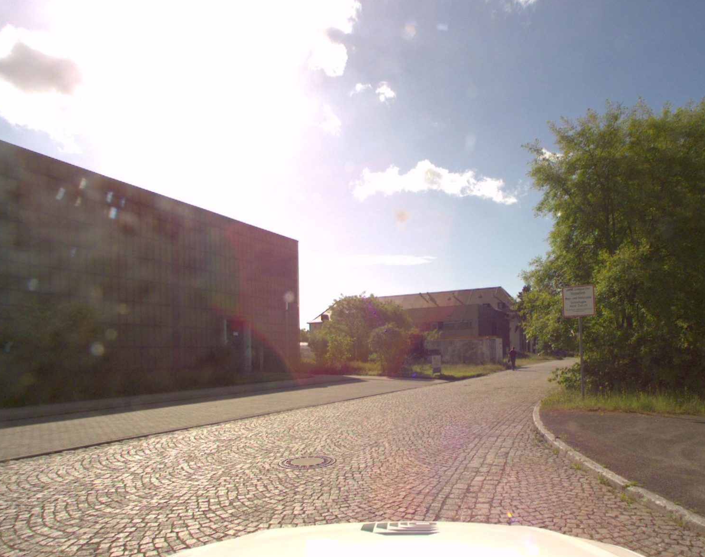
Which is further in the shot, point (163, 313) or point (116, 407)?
point (163, 313)

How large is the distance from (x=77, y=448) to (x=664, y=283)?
13.3 m

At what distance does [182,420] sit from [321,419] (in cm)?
312

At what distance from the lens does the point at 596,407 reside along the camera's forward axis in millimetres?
9846

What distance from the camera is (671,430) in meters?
6.92

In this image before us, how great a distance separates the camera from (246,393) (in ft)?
55.9

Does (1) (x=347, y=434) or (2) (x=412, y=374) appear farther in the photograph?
(2) (x=412, y=374)

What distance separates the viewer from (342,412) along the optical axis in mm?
11240

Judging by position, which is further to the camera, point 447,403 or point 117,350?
point 117,350

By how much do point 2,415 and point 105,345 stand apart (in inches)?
501

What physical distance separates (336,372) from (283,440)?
2103 centimetres

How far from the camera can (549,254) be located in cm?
1507

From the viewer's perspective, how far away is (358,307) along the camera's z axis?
4276 cm

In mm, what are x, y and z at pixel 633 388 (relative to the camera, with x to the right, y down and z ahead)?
(7044, 2694, 10729)

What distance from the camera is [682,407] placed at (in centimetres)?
893

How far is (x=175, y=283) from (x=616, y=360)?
78.1 ft

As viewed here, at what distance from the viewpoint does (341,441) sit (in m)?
7.47

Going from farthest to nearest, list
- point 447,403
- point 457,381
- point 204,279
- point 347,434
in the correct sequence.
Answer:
point 204,279 → point 457,381 → point 447,403 → point 347,434

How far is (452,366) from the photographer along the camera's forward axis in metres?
36.0

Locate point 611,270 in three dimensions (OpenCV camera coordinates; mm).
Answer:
(6603, -203, 11359)

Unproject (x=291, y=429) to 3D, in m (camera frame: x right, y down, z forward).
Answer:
(-1.17, 2.92, 8.88)

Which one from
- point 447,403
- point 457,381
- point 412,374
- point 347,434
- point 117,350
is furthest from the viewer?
point 412,374

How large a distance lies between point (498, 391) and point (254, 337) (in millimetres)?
20470
